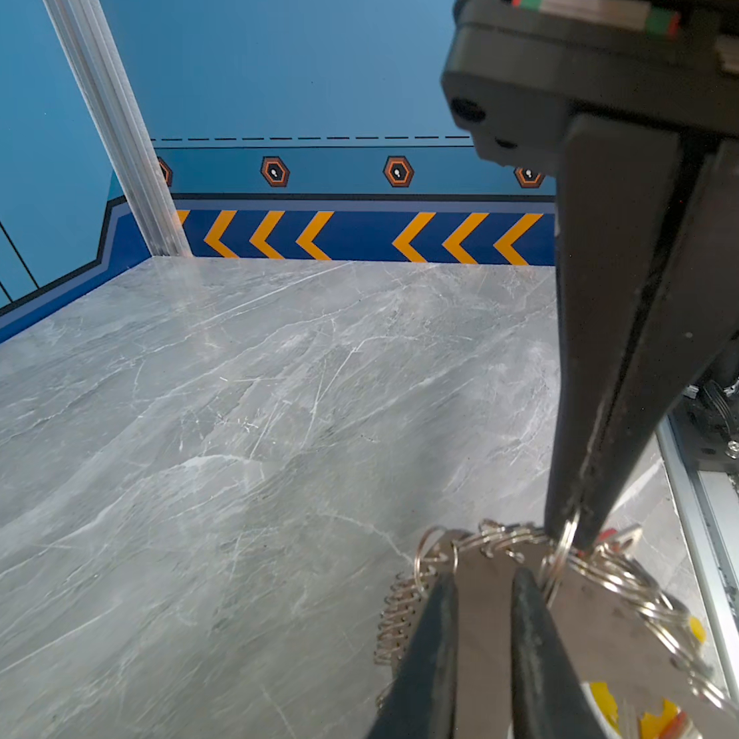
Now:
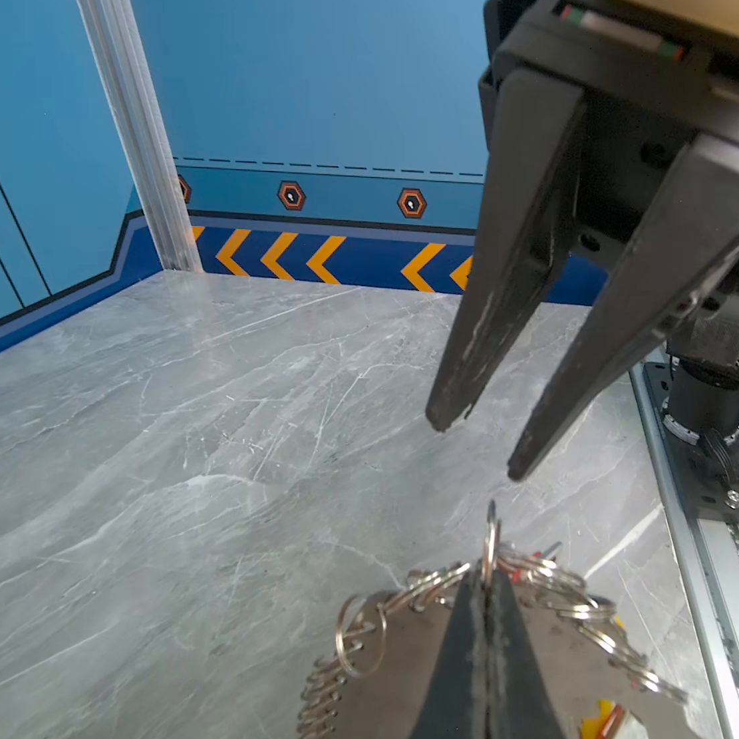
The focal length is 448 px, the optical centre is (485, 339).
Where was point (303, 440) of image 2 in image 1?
[298, 416]
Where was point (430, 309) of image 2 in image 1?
[422, 279]
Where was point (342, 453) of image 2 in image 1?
[338, 427]
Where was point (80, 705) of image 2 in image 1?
[87, 684]
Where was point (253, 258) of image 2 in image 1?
[241, 239]
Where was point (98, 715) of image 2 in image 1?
[105, 692]
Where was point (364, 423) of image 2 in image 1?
[359, 396]
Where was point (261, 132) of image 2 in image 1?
[238, 106]
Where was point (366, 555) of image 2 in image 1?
[365, 524]
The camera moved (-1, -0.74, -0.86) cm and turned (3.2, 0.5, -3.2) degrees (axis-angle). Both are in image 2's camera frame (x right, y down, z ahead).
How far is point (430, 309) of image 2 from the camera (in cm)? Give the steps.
Match in image 1: (422, 279)
Lens distortion: small
Corrected for the turn = (422, 279) rotated by (-3.2, -0.5, 3.2) degrees = (421, 301)
Disparity in x = 421 - 430 = -9 px, too small to triangulate
Depth by eye ≈ 62.1 cm
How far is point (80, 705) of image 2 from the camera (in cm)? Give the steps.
Match in image 1: (87, 684)
Lens distortion: small, but non-square pixels can throw off triangulation
Depth by eye ≈ 23.1 cm
